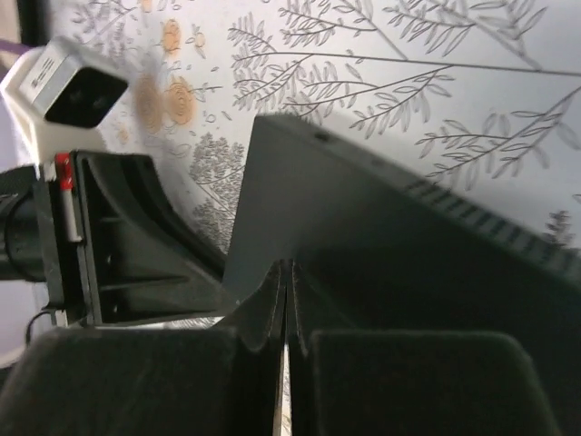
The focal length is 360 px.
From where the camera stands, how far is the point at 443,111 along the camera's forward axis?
0.416 ft

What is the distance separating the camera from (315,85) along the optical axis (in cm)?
15.9

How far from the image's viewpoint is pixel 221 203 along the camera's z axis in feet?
0.737

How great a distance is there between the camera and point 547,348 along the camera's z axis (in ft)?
0.336

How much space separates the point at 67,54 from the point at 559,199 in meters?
0.233

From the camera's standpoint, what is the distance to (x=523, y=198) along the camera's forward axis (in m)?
0.117

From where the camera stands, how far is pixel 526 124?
0.367ft

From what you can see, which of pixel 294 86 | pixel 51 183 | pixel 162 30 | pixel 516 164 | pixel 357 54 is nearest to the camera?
pixel 516 164

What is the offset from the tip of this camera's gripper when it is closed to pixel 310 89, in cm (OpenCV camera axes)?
(1.0, -7.9, 1.2)

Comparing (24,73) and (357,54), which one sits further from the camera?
(24,73)

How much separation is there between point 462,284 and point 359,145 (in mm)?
70

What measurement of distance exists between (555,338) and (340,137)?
105 millimetres

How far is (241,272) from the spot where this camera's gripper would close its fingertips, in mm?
45

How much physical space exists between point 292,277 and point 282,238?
40mm

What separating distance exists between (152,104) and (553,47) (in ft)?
0.755

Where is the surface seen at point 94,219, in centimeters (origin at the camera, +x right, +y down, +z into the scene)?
(-10.7, -0.1, 19.3)

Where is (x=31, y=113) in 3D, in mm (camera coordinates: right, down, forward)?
(-140, -58, 191)

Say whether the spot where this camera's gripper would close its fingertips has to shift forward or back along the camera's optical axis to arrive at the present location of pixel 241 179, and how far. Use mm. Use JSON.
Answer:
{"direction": "forward", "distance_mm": 58}

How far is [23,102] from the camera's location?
192 millimetres

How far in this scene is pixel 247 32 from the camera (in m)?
0.178

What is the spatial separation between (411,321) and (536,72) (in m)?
0.089

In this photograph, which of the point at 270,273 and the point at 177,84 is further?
the point at 177,84

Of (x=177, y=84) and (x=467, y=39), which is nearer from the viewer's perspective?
(x=467, y=39)

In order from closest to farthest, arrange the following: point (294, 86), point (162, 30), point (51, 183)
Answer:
point (294, 86)
point (51, 183)
point (162, 30)

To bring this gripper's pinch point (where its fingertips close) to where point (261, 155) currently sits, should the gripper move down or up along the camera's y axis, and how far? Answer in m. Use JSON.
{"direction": "up", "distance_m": 0.048}

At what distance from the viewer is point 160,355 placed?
33 millimetres

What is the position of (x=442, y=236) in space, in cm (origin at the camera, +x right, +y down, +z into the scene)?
(4.9, 0.5, 11.4)
